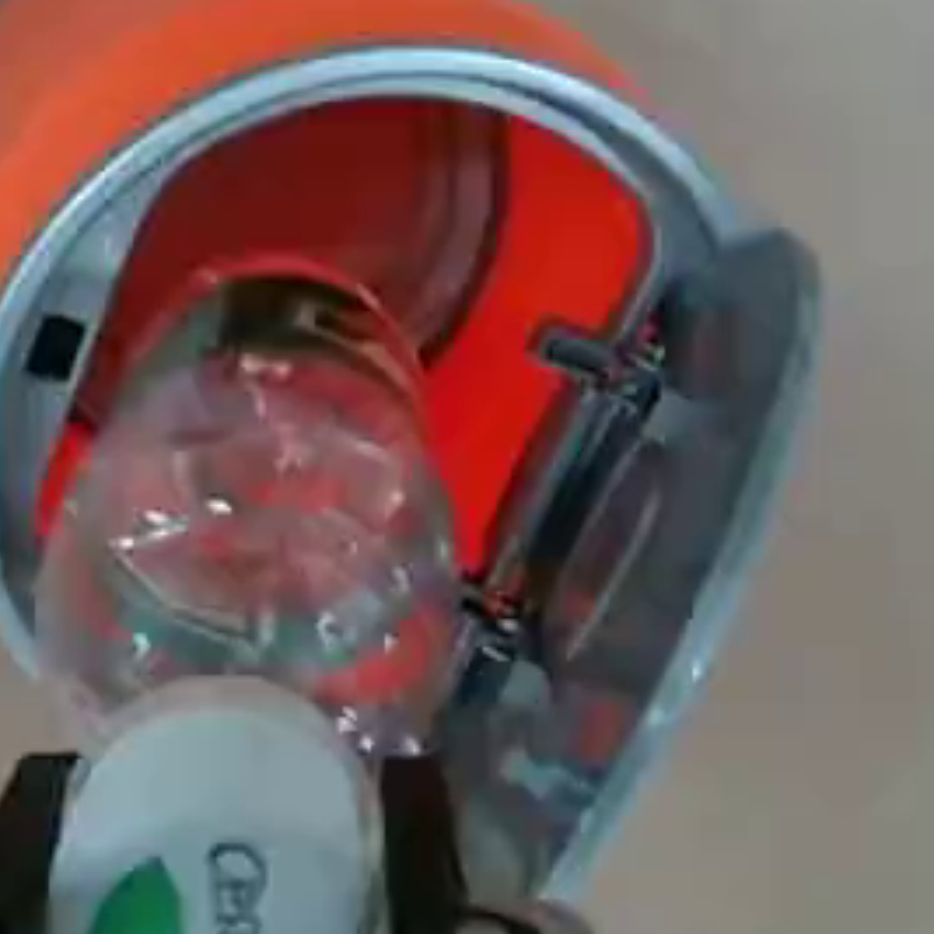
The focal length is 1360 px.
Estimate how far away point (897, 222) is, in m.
0.507
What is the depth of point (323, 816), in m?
0.128
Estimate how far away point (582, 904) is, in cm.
60.9
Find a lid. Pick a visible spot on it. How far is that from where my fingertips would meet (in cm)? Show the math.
Where the fingertips would meet: at (235, 827), depth ~ 15.6 cm
Lid: at (218, 837), depth ~ 12.6 cm
Forward = object depth - fingertip depth = 12.6 - 15.6 = -3.0 cm
Right of the fingertips ~ 0.0 cm
Down from the fingertips ~ -0.9 cm
Distance = sqrt(forward**2 + right**2 + down**2) = sqrt((-3.0)**2 + 0.0**2 + (-0.9)**2) = 3.1 cm
